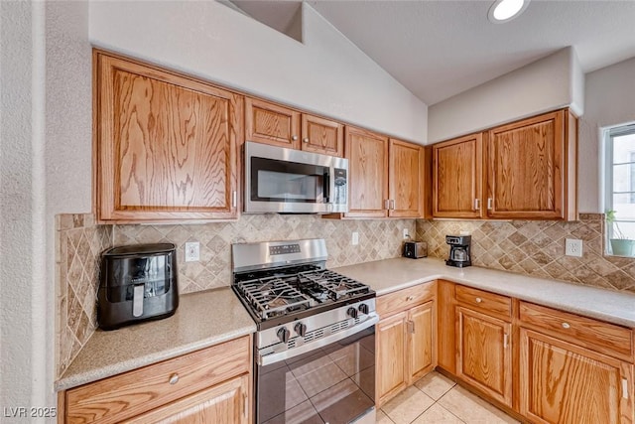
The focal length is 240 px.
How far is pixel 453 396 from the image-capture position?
1.85 meters

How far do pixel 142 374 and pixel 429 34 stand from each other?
2445 millimetres

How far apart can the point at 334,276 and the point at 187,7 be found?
177cm

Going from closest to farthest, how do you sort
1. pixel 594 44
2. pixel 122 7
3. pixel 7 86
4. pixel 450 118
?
pixel 7 86 → pixel 122 7 → pixel 594 44 → pixel 450 118

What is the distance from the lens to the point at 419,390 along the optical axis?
1916mm

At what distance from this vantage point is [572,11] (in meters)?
1.38

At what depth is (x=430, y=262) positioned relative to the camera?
244 cm

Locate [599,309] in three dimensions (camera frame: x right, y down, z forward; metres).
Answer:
(1.52, 0.52, 1.31)

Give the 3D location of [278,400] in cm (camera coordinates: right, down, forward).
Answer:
(-19, 90, 116)

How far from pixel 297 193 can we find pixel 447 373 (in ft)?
6.45

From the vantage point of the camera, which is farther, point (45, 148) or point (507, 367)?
point (507, 367)

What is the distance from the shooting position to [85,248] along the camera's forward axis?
994 mm

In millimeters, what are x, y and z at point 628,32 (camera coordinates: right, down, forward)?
(1836, -1060, 1440)

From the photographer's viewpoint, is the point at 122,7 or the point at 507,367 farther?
the point at 507,367

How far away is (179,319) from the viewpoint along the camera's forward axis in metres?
1.18

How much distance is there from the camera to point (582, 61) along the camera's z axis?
5.49ft

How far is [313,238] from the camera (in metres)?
2.04

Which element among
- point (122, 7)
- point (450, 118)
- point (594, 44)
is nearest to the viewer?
point (122, 7)

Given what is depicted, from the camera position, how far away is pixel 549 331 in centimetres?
147

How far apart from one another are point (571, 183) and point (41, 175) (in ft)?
8.98

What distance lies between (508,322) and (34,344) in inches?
91.4

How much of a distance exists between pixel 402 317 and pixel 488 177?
1343mm
